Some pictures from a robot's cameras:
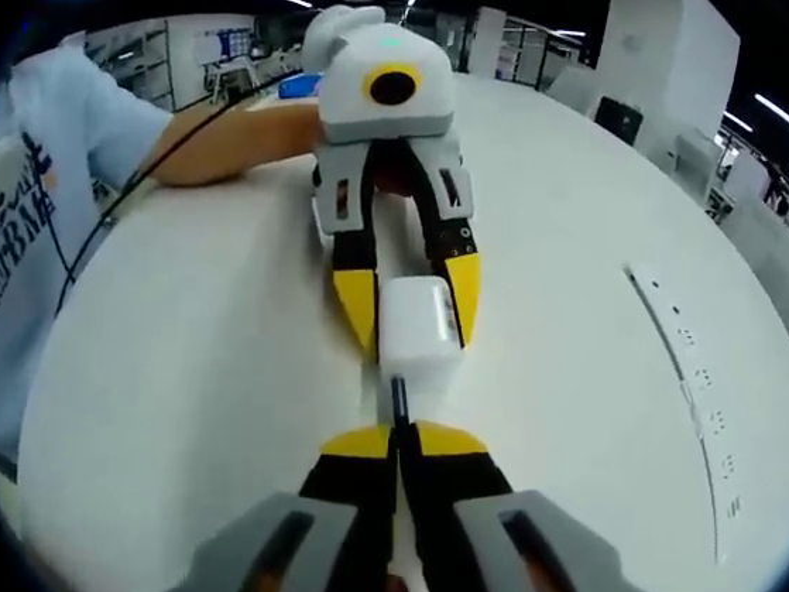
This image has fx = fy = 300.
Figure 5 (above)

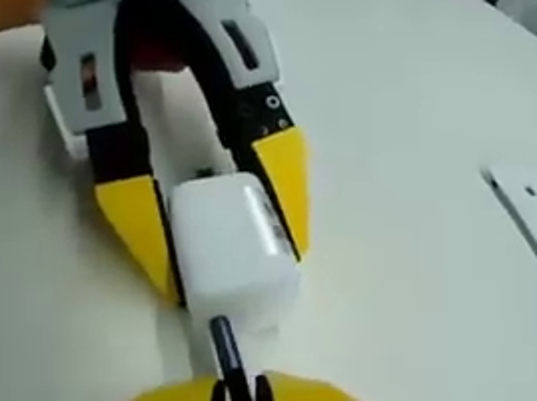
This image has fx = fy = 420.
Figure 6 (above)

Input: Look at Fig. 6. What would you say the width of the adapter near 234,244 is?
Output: I'd estimate 1.4 inches.
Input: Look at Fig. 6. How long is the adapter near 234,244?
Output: My estimate is 2.2 inches.
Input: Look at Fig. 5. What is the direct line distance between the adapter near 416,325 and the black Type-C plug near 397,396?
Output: Roughly 1.3 inches.
